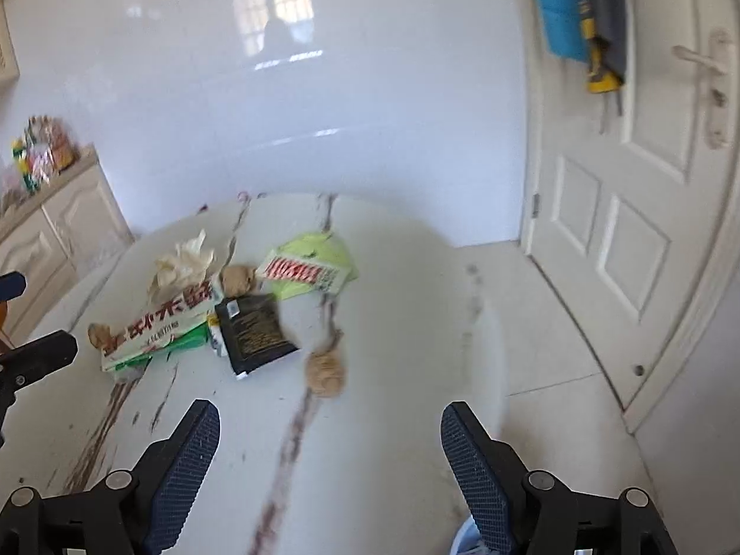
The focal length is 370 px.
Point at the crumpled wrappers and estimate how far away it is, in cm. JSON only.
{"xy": [237, 311], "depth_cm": 28.0}
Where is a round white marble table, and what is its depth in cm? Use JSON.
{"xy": [378, 499], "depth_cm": 16.0}
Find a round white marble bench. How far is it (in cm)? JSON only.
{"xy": [361, 464], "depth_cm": 17.8}
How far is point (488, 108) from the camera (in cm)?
102.0
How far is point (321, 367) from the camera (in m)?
0.238
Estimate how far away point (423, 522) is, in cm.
14.6
